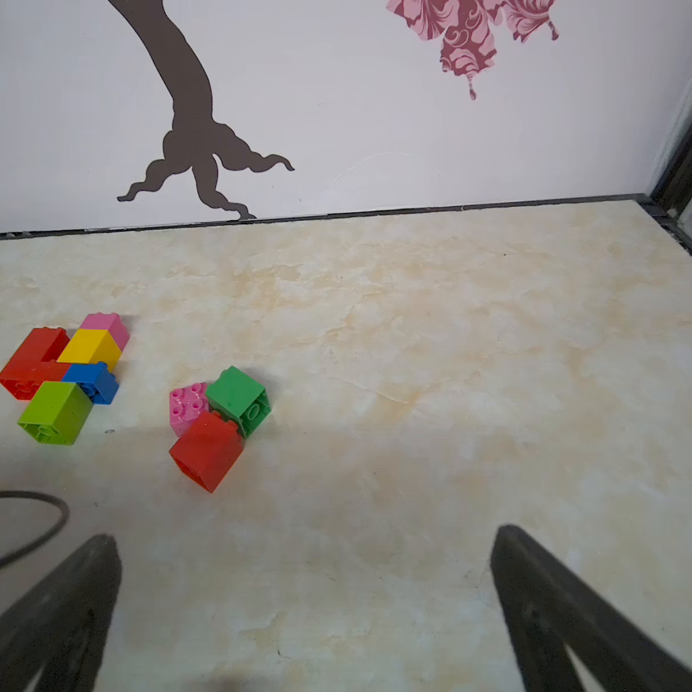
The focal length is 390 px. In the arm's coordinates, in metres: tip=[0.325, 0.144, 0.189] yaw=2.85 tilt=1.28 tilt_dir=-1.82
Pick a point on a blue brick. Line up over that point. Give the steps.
Blue brick: at (91, 378)
Going straight down, the gripper lands at: (346, 675)
Gap right in the image ≈ -0.206 m
Gap up in the image ≈ 0.181 m
Image right, in the arm's axes = (cos(yaw), sin(yaw)) = (cos(2.85), sin(2.85)) = (-0.958, 0.287)
Image up, in the arm's axes = (-sin(yaw), cos(yaw)) = (-0.287, -0.958)
Move = gap right × image right + gap up × image up = -0.206 × (-0.958, 0.287) + 0.181 × (-0.287, -0.958) = (0.145, -0.233) m
New position = tip + move = (0.325, 0.144) + (0.145, -0.233) = (0.470, -0.089) m
Distance to move = √(0.145² + (-0.233)²) = 0.274 m
Lined up to begin with (within 0.02 m)? 0.274 ≥ 0.02, so no
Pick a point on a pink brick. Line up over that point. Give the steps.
Pink brick: at (102, 320)
Going straight down, the gripper lands at: (346, 675)
Gap right in the image ≈ -0.222 m
Gap up in the image ≈ 0.250 m
Image right, in the arm's axes = (cos(yaw), sin(yaw)) = (cos(2.85), sin(2.85)) = (-0.958, 0.287)
Image up, in the arm's axes = (-sin(yaw), cos(yaw)) = (-0.287, -0.958)
Move = gap right × image right + gap up × image up = -0.222 × (-0.958, 0.287) + 0.250 × (-0.287, -0.958) = (0.141, -0.303) m
New position = tip + move = (0.325, 0.144) + (0.141, -0.303) = (0.466, -0.159) m
Distance to move = √(0.141² + (-0.303)²) = 0.334 m
Lined up to begin with (within 0.02 m)? 0.334 ≥ 0.02, so no
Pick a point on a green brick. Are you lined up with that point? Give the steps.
Green brick: at (56, 414)
Going straight down, the gripper lands at: (346, 675)
Gap right in the image ≈ -0.222 m
Gap up in the image ≈ 0.148 m
Image right, in the arm's axes = (cos(yaw), sin(yaw)) = (cos(2.85), sin(2.85)) = (-0.958, 0.287)
Image up, in the arm's axes = (-sin(yaw), cos(yaw)) = (-0.287, -0.958)
Move = gap right × image right + gap up × image up = -0.222 × (-0.958, 0.287) + 0.148 × (-0.287, -0.958) = (0.170, -0.205) m
New position = tip + move = (0.325, 0.144) + (0.170, -0.205) = (0.495, -0.061) m
Distance to move = √(0.170² + (-0.205)²) = 0.266 m
Lined up (within 0.02 m)? 0.266 ≥ 0.02, so no
